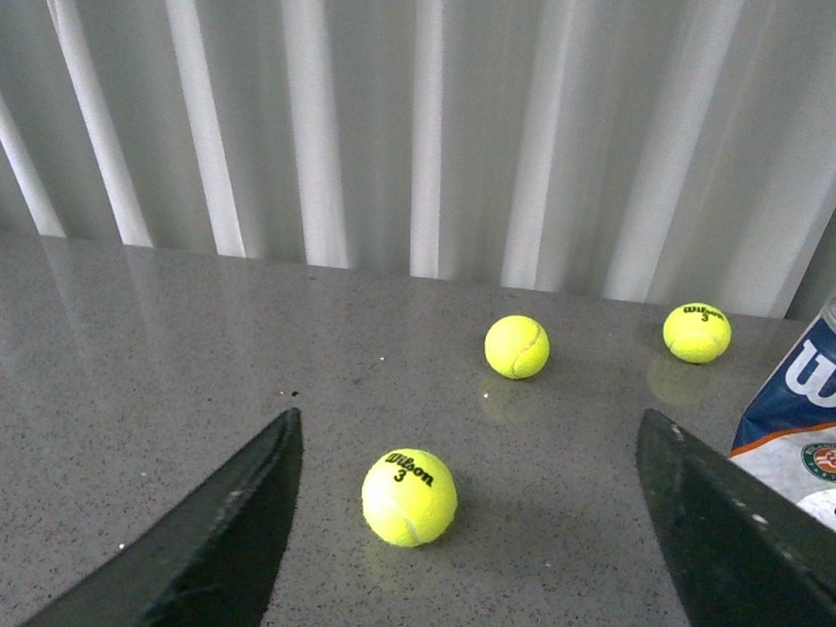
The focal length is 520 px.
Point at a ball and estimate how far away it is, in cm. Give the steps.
Location: (410, 499)
Opposite edges: (409, 448), (409, 546)
Span in pixels = 546 - 448 = 98 px
Physical span ≈ 6.6 cm
Depth = focal length × physical span / span in pixels = 520 × 6.6 / 98 = 35.0 cm
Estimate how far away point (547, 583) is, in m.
0.36
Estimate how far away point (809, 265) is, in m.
0.66
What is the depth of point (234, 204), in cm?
74.6
